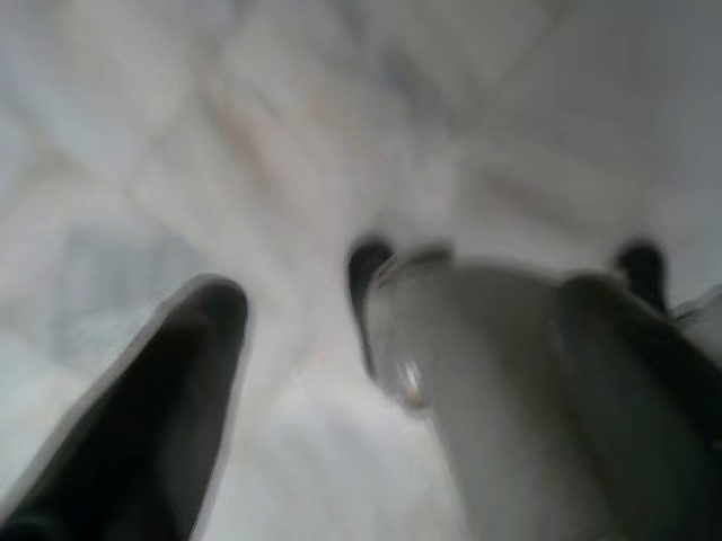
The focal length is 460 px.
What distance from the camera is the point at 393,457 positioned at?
24.19 inches

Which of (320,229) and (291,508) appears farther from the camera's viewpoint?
(291,508)

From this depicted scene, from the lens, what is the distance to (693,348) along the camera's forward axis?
7.1cm

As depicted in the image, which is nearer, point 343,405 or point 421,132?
point 421,132

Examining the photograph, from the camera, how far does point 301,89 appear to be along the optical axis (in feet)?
1.748

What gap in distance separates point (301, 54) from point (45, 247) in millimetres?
394

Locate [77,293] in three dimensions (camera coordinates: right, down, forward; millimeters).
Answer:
(-364, 30, 578)

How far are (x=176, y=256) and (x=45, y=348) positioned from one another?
21.7 cm

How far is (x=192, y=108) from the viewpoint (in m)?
0.538

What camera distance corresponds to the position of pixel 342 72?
1.737 feet

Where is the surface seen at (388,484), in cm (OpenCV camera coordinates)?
(3.3, 29.2, 62.2)

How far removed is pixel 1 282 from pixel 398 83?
1.802 feet

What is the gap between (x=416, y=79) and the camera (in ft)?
1.746

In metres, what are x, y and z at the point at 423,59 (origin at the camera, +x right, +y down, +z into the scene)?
(0.070, -0.248, 0.538)

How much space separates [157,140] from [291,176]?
165mm

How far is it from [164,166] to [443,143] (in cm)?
33.6

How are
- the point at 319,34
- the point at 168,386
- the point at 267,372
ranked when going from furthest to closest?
the point at 267,372, the point at 319,34, the point at 168,386

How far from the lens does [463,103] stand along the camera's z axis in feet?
1.765

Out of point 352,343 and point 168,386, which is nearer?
point 168,386

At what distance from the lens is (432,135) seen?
543 millimetres

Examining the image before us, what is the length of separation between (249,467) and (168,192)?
0.376 m

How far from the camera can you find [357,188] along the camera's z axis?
0.553 m

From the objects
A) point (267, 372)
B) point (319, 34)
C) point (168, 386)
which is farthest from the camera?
point (267, 372)
